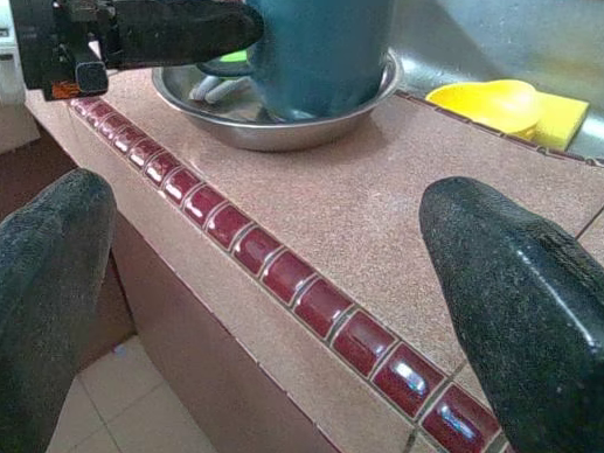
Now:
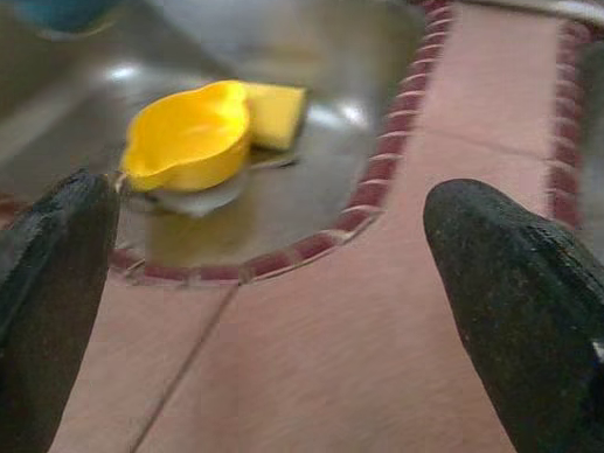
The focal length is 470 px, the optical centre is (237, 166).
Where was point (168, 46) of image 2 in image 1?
[451, 47]
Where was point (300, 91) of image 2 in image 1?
[582, 103]
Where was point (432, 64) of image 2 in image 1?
out of view
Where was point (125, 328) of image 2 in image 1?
[540, 174]
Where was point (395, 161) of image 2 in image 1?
out of view
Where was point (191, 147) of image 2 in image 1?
hidden
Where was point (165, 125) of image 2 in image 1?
[451, 105]
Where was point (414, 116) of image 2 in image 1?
out of view
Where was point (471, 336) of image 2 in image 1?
on the gripper
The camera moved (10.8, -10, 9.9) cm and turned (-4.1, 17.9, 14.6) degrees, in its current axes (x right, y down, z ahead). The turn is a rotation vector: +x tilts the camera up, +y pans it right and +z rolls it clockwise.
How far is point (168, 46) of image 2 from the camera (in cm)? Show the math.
In image 1: (451, 47)
Lens distortion: small
Corrected for the turn = (451, 47) rotated by (4.1, -17.9, -14.6) degrees = (258, -9)
Disparity in x = 258 − 168 = 90 px
Pixels from centre = 258 − 237 = 21 px
Depth = (focal length × move right − pixels from centre × move ahead) / disparity = (470 × 10.8 − 21 × 9.9) / 90 = (5076 − 207.9) / 90 = 4868.1 / 90 = 54.1 cm
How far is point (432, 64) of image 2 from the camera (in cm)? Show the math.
In image 1: out of view, so can't triangulate
Depth by eye ≈ 28.7 cm
